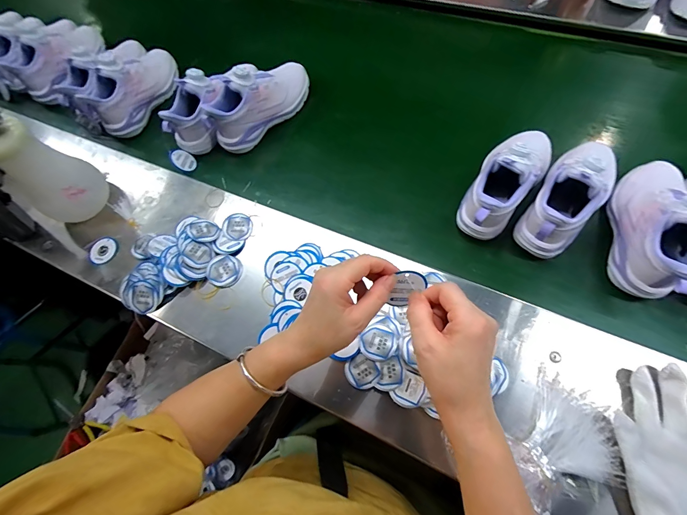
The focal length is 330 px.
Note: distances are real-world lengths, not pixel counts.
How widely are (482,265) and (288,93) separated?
0.46 m

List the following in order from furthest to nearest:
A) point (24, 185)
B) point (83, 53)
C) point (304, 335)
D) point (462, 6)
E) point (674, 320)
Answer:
1. point (462, 6)
2. point (83, 53)
3. point (24, 185)
4. point (674, 320)
5. point (304, 335)

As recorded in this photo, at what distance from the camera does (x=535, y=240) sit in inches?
18.53

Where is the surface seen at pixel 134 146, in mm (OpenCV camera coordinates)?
(-425, -225, 680)

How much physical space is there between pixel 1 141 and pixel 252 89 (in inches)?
13.50

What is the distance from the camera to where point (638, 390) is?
0.39 m

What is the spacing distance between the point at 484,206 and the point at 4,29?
0.92 metres

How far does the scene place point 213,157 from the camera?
64.4 centimetres

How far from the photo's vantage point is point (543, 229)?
0.43 meters

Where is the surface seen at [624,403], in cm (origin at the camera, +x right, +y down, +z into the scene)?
(33.1, 17.3, 39.4)

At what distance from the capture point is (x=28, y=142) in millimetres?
446

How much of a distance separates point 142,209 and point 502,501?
0.62m

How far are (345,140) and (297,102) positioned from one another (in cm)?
13.0

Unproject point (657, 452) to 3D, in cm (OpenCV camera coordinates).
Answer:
(33.7, 20.9, 36.0)

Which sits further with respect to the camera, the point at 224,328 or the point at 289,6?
the point at 289,6

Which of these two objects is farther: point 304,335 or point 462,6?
point 462,6

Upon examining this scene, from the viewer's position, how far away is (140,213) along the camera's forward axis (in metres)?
0.57

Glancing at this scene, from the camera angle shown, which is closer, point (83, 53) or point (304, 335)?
point (304, 335)

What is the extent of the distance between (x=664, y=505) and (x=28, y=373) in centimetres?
167.6

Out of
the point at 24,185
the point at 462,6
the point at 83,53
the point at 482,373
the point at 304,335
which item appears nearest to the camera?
the point at 482,373

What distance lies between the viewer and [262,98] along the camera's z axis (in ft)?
1.94

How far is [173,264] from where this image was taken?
0.50m

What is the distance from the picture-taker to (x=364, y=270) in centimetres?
30.4
